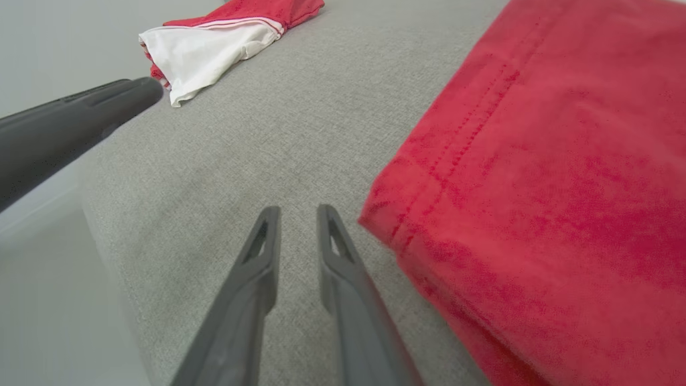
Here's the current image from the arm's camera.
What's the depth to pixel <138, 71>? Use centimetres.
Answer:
approx. 88.1 centimetres
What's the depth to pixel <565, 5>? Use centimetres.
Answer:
approx. 13.5 centimetres
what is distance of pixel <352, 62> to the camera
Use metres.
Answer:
approx. 0.278 metres
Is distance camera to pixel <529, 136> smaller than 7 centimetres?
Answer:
no
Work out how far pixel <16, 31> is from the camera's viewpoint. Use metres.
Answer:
approx. 0.688 metres
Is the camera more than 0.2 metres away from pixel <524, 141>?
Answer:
no
